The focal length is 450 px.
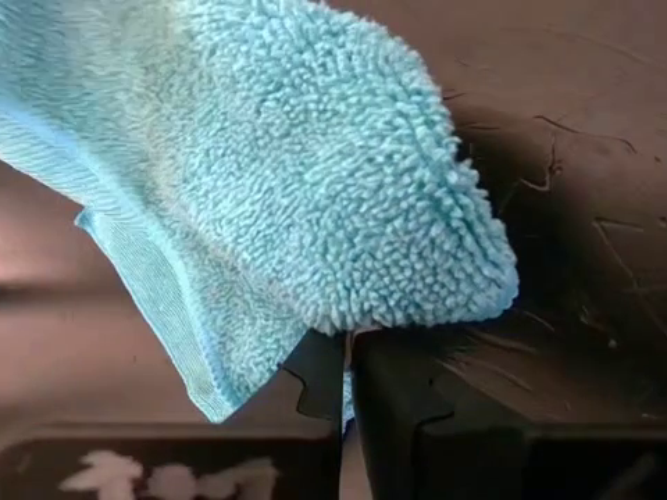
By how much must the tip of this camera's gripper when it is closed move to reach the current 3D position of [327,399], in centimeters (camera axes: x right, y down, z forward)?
(-0.3, 0.2, -4.5)

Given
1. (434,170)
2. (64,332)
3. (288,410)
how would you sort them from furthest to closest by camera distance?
(64,332), (434,170), (288,410)

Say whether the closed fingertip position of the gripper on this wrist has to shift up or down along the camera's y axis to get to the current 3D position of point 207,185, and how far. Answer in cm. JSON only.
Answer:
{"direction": "up", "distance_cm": 3.6}

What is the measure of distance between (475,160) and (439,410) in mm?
98

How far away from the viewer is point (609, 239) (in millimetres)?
122

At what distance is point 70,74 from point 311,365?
13.1cm

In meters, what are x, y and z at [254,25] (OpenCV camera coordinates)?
(-0.019, -0.053, 0.105)

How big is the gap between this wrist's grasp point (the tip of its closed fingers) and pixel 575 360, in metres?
0.07

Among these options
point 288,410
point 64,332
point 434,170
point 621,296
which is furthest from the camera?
point 64,332

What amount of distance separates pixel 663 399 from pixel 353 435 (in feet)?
0.32

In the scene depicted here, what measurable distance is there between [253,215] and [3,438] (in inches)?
17.28

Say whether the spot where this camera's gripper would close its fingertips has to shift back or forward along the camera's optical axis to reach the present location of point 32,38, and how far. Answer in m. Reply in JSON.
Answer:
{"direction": "forward", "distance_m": 0.031}

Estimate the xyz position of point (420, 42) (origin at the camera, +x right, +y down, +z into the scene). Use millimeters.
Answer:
(28, -68, 150)

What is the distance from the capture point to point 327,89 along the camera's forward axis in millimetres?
102

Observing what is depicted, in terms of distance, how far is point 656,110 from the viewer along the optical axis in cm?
11.5

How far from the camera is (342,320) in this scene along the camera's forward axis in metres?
0.10

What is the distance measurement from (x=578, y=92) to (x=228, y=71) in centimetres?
9.2

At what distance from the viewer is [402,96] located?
0.10 metres

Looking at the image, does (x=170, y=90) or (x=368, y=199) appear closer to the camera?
(x=368, y=199)

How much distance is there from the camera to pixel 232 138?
0.11m

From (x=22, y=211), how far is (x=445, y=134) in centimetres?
38.6

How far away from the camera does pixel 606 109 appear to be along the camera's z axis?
12.1cm

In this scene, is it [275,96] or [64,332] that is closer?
[275,96]

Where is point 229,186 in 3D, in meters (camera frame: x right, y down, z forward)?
(-0.026, -0.016, 0.113)

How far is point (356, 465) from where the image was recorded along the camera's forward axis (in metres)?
0.17

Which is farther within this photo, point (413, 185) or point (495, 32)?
point (495, 32)

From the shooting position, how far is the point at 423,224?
0.09 meters
